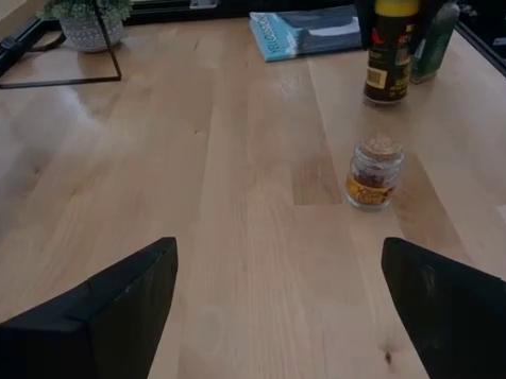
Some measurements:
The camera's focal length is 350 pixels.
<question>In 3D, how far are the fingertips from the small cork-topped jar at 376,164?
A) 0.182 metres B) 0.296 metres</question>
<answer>A)</answer>
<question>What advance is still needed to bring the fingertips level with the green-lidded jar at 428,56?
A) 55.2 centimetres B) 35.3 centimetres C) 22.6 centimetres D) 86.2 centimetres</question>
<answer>B)</answer>
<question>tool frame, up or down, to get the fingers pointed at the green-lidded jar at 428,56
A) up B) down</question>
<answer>A)</answer>
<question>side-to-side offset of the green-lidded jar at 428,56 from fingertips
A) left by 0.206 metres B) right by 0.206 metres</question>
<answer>B)</answer>
